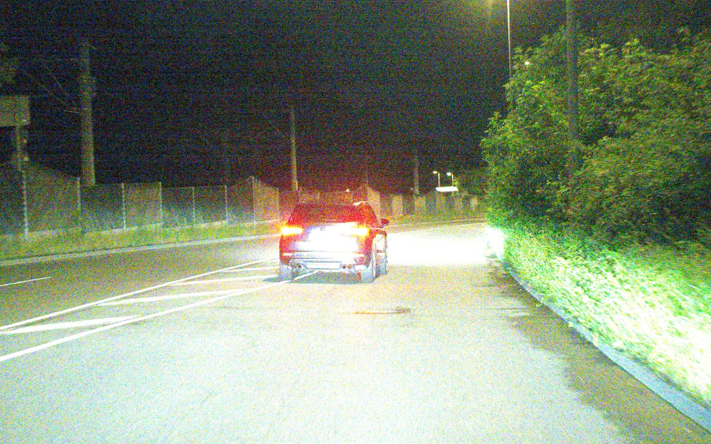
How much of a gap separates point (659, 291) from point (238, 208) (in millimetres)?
44357

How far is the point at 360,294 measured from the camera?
21354 mm

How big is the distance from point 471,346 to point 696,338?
169 inches

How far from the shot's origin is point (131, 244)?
40489 mm

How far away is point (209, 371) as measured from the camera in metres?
11.7

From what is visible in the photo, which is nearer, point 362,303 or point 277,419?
point 277,419

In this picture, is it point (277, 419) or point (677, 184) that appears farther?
point (677, 184)

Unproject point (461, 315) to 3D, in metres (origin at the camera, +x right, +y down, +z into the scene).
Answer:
(1.46, 1.29, 17.62)

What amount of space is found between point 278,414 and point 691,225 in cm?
746

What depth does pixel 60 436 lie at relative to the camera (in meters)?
8.42

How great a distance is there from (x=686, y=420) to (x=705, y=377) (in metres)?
0.35

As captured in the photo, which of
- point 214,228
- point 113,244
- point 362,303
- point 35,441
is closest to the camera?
point 35,441

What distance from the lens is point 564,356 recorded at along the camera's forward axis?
13.0m

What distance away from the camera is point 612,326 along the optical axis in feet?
41.1

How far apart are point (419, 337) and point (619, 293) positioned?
2.78 meters

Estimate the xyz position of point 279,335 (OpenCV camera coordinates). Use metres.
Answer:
(-0.89, 1.32, 14.93)

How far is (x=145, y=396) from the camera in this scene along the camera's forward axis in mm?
10052

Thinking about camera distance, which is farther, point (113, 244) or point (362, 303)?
point (113, 244)

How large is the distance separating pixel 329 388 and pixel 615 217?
23.8ft

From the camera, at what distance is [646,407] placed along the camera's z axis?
9.95 m

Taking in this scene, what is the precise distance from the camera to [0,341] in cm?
1411

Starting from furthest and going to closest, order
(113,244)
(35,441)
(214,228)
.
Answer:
(214,228)
(113,244)
(35,441)

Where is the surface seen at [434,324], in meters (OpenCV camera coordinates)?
(1.00, 1.30, 16.21)
